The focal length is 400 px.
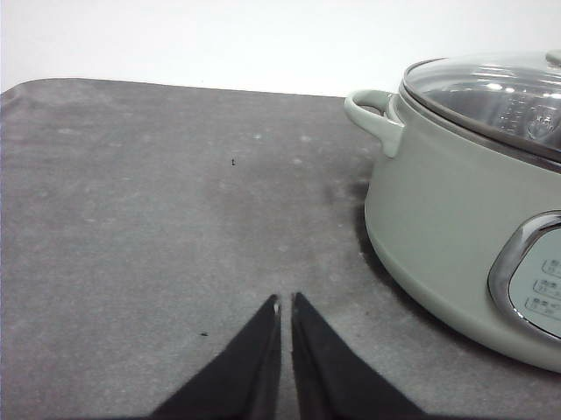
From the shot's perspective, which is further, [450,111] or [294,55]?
[294,55]

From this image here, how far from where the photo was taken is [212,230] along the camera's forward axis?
35.2 centimetres

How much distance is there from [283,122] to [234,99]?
4.82 inches

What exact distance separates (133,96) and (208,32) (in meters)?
0.161

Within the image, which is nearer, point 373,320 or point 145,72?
point 373,320

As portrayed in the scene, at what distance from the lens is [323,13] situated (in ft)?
2.163

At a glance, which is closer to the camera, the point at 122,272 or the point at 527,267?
the point at 527,267

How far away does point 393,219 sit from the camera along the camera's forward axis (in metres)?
0.277

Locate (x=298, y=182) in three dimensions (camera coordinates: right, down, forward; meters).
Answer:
(0.007, -0.030, 0.442)

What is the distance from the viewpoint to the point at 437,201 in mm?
237

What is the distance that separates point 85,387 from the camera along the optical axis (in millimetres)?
221

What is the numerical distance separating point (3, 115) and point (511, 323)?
617 mm

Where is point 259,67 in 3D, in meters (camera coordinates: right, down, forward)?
(-0.056, -0.248, 0.697)

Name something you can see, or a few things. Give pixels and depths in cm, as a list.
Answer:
- grey mat (159, 220): 35.8 cm

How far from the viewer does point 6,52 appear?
640 millimetres

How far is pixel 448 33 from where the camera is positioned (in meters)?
0.695

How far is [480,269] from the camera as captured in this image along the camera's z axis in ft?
0.732

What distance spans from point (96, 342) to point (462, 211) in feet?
0.758
